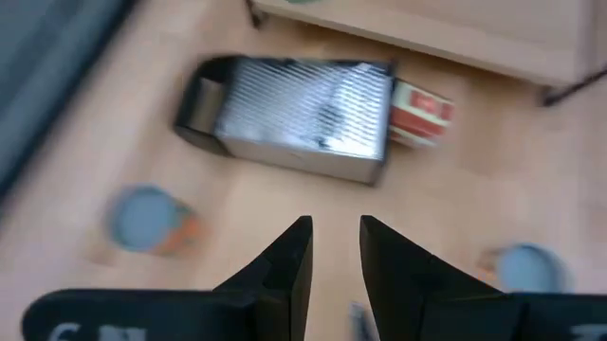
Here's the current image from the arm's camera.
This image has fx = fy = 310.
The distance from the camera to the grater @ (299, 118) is 12.1 inches.
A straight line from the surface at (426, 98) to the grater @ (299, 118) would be 5.1 inches long.
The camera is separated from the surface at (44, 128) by 14.6 inches.
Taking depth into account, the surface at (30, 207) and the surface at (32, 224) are 0.8 inches apart.
